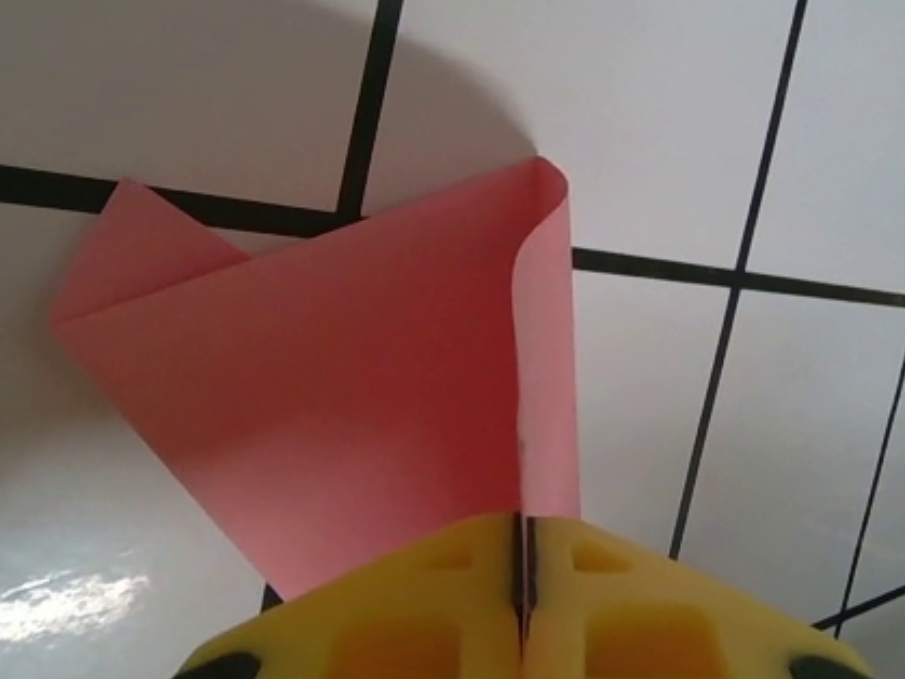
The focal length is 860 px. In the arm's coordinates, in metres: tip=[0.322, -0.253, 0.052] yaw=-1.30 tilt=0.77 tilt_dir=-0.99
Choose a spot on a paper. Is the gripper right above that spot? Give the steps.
Paper: at (350, 392)
Spot straight below the gripper: (334, 437)
Error right in the picture ≈ 0.004 m
Error up in the picture ≈ 0.006 m
Picture right, in the arm's axes = (cos(yaw), sin(yaw)) = (cos(-1.30), sin(-1.30)) = (0.267, -0.964)
Picture up, in the arm's axes = (-sin(yaw), cos(yaw)) = (0.964, 0.267)
Move = error right × picture right + error up × picture up = 0.004 × (0.267, -0.964) + 0.006 × (0.964, 0.267) = (0.007, -0.002) m
Goal = tip + move = (0.322, -0.253) + (0.007, -0.002) = (0.329, -0.255) m
Length of the move = √(0.007² + (-0.002)²) = 0.007 m
Lined up (within 0.02 m)? 0.007 < 0.02, so yes
